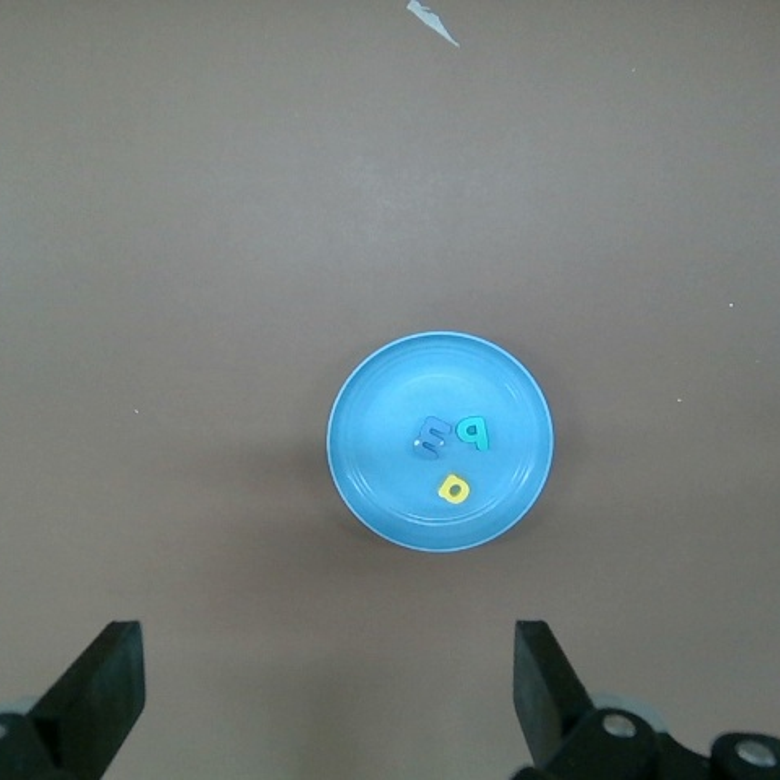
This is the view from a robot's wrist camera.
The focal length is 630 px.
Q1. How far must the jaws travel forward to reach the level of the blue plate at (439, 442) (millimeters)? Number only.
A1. 403

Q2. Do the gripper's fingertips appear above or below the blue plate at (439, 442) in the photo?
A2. below

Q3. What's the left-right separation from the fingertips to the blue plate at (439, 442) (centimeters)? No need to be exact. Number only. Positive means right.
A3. +7

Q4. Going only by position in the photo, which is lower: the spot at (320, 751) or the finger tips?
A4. the spot at (320, 751)

